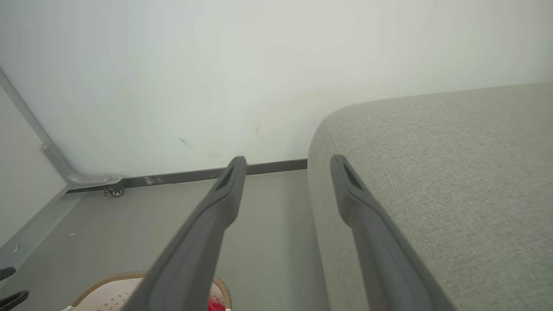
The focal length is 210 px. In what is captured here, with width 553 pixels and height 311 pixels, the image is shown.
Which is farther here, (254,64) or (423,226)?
(254,64)

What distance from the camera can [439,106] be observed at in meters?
0.359

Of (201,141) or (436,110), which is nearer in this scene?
(436,110)

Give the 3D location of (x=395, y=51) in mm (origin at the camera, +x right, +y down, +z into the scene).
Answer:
(351, -301, 612)

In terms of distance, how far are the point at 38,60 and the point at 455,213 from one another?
3.368 ft

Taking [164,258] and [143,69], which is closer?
[164,258]

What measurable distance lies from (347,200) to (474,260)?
16.3cm

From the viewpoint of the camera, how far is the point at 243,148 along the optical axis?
0.800 m

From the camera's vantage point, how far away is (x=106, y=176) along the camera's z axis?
834mm

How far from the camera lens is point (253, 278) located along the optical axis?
524mm

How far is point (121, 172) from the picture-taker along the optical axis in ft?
2.772

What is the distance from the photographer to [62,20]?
1.793ft

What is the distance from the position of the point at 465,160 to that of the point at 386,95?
20.26 inches

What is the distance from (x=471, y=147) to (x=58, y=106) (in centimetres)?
106.2

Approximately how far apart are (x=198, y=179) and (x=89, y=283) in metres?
0.444

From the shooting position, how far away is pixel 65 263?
0.618 metres

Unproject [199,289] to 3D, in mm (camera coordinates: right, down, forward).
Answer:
(-23, 40, 63)

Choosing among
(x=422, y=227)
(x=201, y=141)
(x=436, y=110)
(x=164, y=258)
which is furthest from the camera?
(x=201, y=141)

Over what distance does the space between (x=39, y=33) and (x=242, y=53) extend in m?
0.577

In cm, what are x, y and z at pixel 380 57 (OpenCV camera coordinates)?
(31.0, -28.7, 62.2)

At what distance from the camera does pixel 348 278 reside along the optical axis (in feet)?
0.764

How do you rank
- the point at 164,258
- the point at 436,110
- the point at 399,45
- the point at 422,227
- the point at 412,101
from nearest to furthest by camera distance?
1. the point at 164,258
2. the point at 422,227
3. the point at 436,110
4. the point at 412,101
5. the point at 399,45

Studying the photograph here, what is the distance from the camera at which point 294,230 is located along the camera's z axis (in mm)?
623
